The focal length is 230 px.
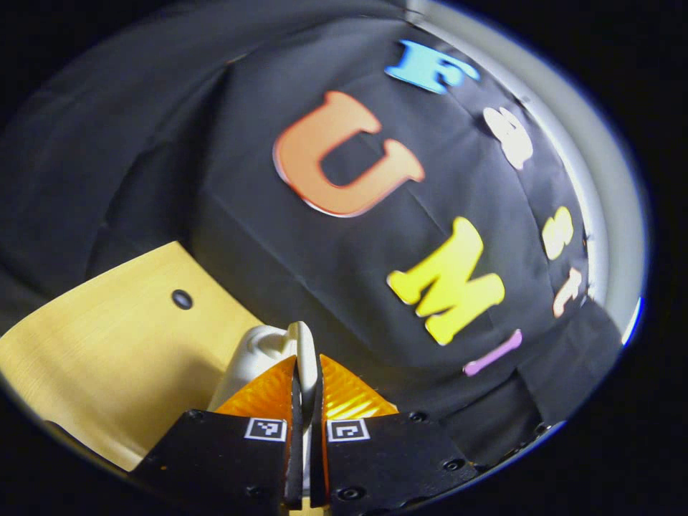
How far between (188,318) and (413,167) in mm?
582

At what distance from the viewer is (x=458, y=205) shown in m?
0.506

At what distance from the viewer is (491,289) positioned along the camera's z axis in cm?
60.0

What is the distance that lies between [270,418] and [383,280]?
0.505 metres

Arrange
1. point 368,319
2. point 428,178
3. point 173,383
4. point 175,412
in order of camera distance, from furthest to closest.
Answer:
1. point 368,319
2. point 428,178
3. point 173,383
4. point 175,412

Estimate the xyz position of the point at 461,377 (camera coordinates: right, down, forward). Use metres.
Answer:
(0.492, 0.532, 0.721)

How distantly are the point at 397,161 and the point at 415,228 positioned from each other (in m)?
0.176

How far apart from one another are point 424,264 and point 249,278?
42.9cm

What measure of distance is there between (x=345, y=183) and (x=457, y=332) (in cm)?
59.6

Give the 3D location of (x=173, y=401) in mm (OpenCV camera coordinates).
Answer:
(-225, 227, 188)

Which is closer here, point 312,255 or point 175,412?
point 175,412

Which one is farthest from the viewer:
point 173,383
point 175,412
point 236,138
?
point 236,138

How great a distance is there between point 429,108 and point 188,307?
723 millimetres

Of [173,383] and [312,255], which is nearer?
[173,383]

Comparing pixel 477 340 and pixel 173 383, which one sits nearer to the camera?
pixel 173 383

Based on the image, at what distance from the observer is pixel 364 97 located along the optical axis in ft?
1.259

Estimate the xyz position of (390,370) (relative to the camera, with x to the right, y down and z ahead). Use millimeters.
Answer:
(167, 423, 677)

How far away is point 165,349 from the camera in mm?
247

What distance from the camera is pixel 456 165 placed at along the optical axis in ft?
1.540

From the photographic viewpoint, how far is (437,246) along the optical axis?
0.537m

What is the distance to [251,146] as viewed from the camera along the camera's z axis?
39.5 centimetres

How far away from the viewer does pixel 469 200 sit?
1.655 ft

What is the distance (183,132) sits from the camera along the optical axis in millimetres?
343
